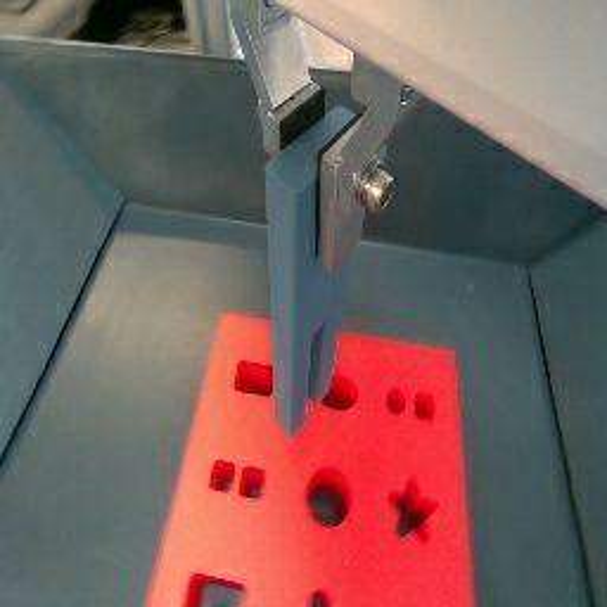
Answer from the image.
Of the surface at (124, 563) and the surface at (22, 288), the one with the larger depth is the surface at (22, 288).
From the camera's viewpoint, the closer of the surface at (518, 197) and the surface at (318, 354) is the surface at (318, 354).
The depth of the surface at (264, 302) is 437 mm.
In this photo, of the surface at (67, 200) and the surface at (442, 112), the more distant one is the surface at (67, 200).
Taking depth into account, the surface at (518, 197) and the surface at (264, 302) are 303 mm apart.
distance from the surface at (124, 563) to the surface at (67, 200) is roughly 322 mm
